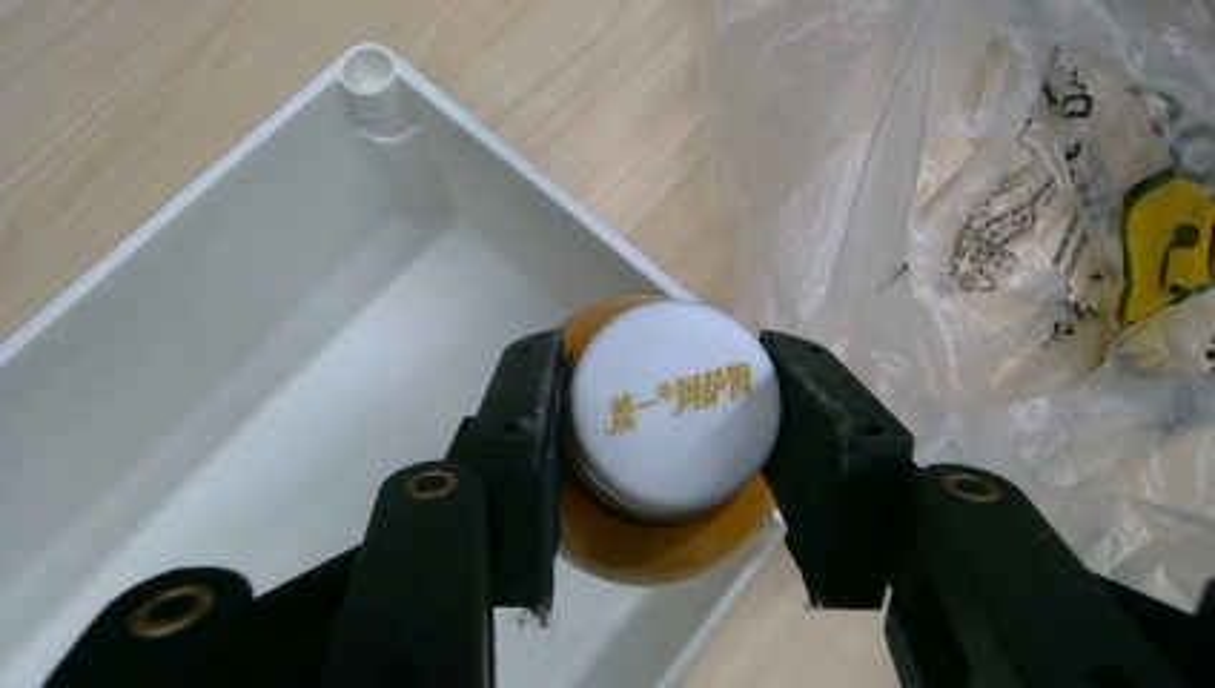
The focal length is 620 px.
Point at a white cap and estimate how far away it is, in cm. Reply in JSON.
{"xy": [671, 388], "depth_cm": 9.1}
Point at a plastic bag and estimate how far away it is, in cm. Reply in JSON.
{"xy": [998, 121], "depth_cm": 28.2}
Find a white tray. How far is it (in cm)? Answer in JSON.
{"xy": [256, 365], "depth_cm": 25.0}
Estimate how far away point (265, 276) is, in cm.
23.0
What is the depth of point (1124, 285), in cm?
26.6
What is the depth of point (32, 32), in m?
0.286
